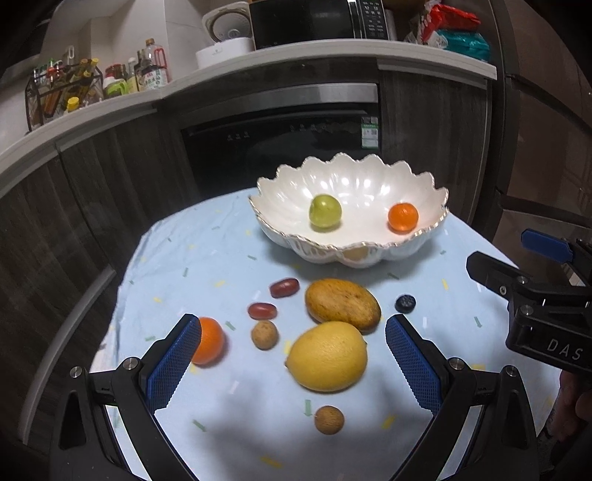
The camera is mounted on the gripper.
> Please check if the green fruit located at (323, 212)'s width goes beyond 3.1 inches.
no
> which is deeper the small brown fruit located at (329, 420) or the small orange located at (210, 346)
small orange
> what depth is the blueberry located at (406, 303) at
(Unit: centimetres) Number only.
20
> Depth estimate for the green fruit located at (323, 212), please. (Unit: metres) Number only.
0.30
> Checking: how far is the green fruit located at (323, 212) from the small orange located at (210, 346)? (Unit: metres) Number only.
0.22
